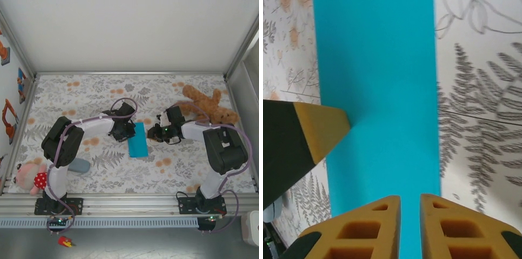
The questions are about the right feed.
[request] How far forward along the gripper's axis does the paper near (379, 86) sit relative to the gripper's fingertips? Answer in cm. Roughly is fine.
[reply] Approx. 6 centimeters.
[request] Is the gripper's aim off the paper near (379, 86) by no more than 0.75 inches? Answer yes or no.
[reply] no
